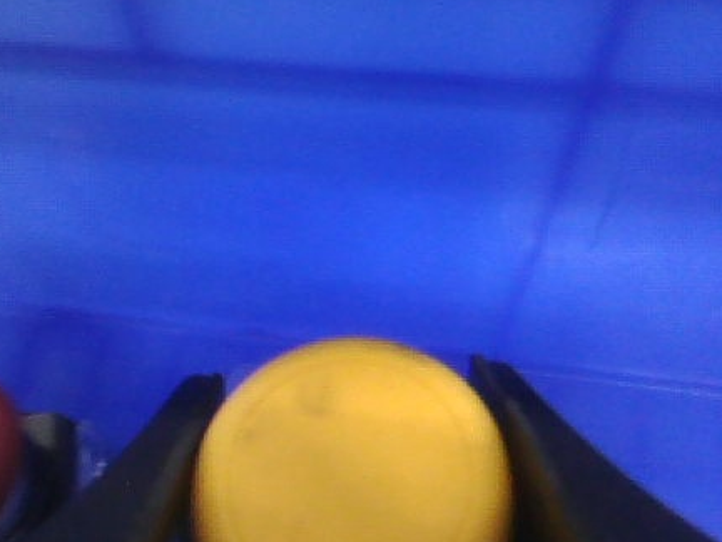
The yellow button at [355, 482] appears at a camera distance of 0.093 m.
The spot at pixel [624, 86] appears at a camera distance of 0.129 m.
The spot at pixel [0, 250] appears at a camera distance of 0.214 m.
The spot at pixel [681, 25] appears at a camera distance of 0.117 m.
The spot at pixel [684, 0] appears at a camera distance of 0.113 m.
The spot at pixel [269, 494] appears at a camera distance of 0.092 m.
